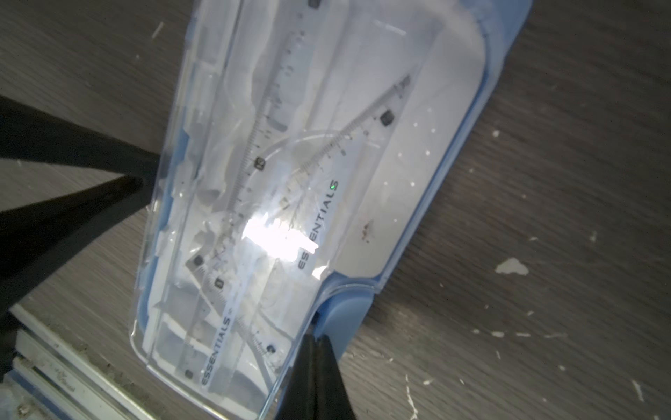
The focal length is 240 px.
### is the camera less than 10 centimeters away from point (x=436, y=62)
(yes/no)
Yes

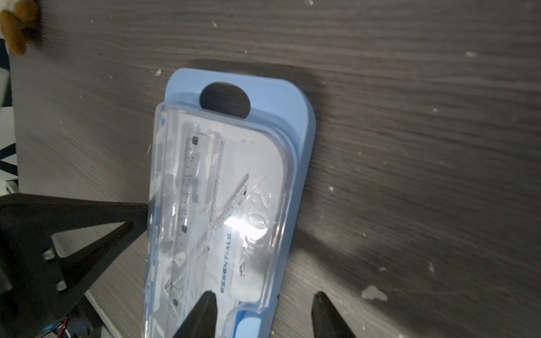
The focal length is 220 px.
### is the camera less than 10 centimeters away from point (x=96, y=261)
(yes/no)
No

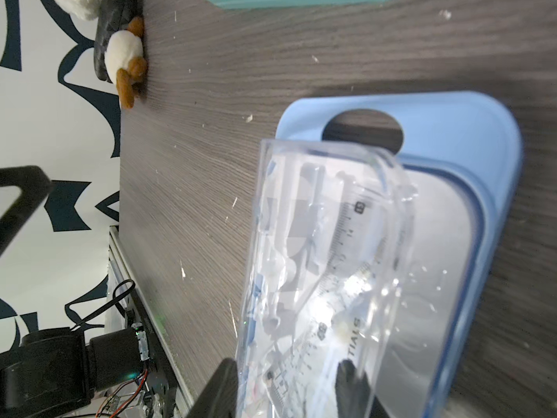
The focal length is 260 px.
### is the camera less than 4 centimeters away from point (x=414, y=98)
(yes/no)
No

